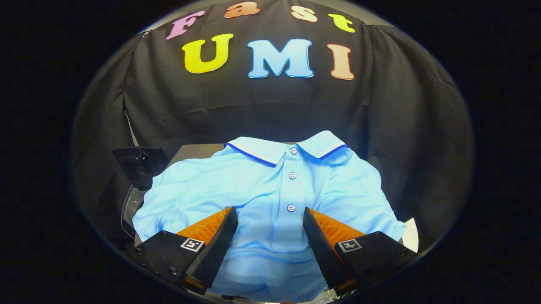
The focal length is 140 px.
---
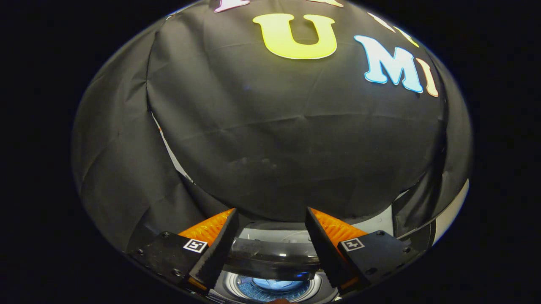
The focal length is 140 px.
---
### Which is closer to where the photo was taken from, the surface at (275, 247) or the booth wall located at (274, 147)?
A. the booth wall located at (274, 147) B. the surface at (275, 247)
B

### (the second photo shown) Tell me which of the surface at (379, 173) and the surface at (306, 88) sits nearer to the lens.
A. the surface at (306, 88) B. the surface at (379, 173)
A

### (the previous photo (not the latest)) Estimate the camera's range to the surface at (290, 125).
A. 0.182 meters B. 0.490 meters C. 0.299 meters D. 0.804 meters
D

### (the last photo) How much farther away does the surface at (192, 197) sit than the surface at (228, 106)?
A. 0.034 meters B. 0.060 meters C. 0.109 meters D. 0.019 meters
C

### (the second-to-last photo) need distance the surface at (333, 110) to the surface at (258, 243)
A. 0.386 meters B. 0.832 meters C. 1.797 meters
B

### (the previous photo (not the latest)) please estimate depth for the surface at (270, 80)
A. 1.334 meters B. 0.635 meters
B

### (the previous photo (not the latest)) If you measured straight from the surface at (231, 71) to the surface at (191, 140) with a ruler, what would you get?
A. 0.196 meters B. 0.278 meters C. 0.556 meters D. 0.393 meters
C

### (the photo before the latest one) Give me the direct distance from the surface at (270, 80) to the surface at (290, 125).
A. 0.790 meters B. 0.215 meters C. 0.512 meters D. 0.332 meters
D

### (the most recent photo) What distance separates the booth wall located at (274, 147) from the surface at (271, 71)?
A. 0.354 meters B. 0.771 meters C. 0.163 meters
A

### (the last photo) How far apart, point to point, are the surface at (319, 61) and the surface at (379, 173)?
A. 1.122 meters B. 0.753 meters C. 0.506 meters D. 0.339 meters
B

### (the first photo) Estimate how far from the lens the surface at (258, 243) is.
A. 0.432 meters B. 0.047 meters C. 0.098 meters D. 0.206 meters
C

